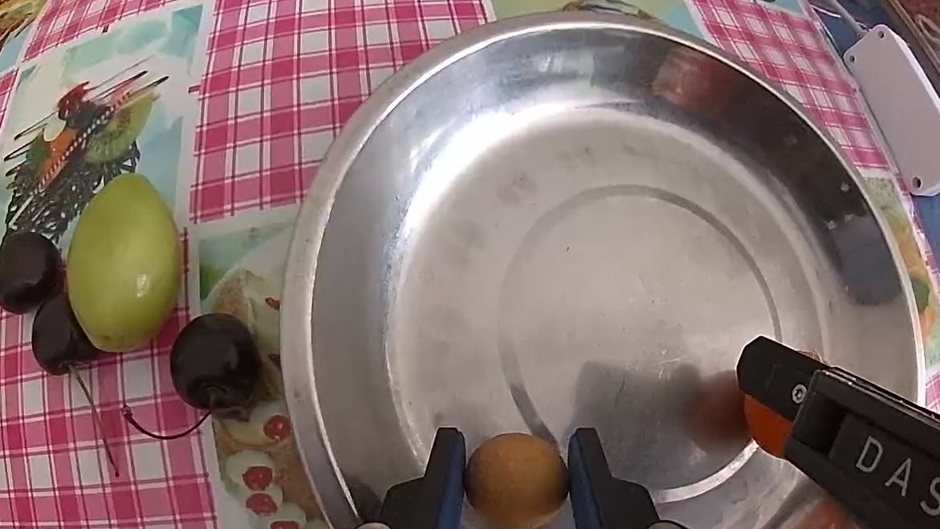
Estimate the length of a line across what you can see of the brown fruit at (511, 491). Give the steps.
Actual size: about 2.3 cm
Edges: (499, 526), (533, 436)
Size in pixels = sqrt((533 - 499)^2 + (526 - 436)^2) = 96 px
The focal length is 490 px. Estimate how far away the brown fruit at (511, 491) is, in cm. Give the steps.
Distance from the camera = focal length * actual size / size in pixels = 490 * 2.3 / 96 = 11.7 cm
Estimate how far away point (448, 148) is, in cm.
15.7
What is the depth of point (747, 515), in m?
0.157
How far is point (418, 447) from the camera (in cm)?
13.8
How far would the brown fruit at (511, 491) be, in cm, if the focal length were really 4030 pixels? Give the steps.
Distance from the camera = focal length * actual size / size in pixels = 4030 * 2.3 / 96 = 96.6 cm
